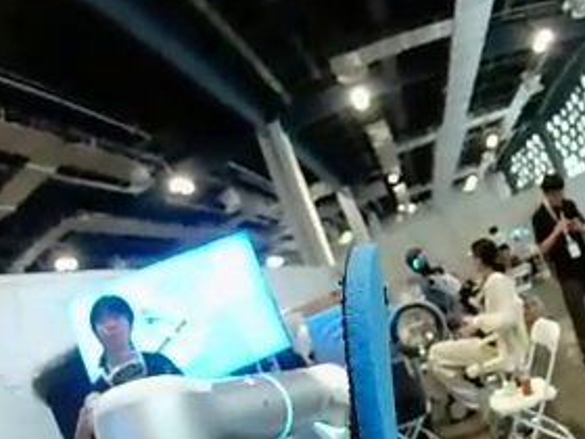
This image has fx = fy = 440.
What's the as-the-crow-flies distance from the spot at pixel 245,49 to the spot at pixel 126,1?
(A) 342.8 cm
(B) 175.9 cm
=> (B) 175.9 cm
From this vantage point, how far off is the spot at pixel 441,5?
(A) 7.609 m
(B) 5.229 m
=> (B) 5.229 m
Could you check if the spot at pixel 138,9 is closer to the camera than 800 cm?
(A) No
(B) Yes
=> (B) Yes
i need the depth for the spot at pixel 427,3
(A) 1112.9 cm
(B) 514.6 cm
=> (B) 514.6 cm
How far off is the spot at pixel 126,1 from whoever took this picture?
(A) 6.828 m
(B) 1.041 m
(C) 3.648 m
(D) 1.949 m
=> (C) 3.648 m
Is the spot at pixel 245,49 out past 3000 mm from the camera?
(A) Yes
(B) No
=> (A) Yes
